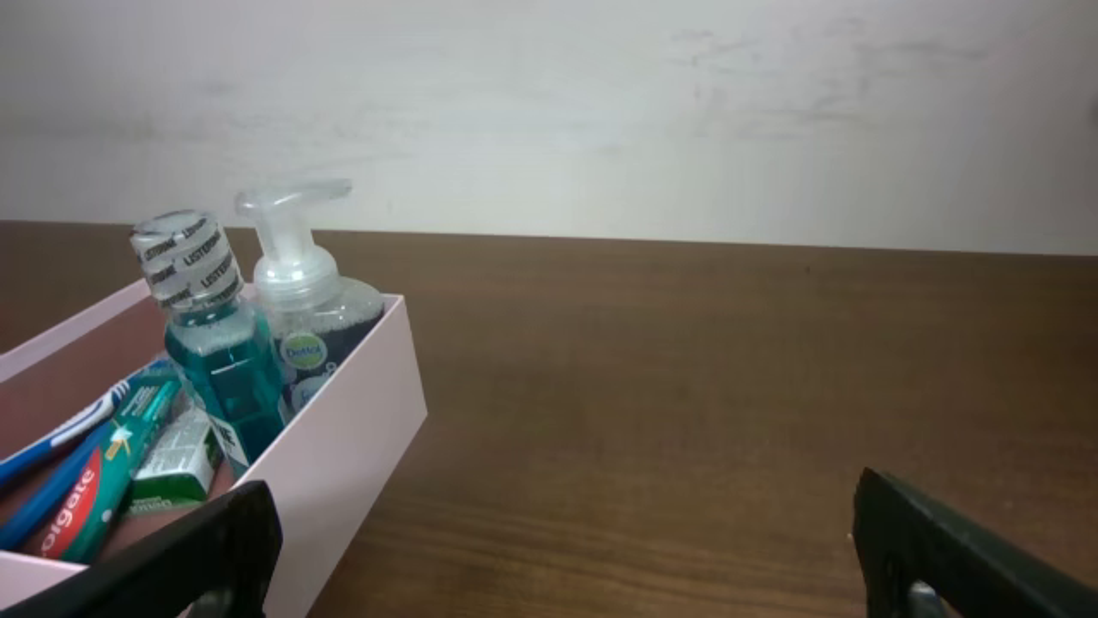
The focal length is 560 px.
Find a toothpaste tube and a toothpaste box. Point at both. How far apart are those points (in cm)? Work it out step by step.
Toothpaste tube: pixel (81, 522), depth: about 27.4 cm
Toothpaste box: pixel (174, 478), depth: about 30.0 cm
Gap across the image: about 3.2 cm
Depth gap = 30.0 - 27.4 = 2.6 cm
Distance = sqrt(gap across the image^2 + depth gap^2) = sqrt(3.2^2 + 2.6^2) = 4.1 cm
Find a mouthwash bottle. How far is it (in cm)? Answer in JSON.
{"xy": [218, 344], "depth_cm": 21.7}
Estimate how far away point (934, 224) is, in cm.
55.1
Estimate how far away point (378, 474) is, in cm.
32.0
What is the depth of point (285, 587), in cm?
24.4
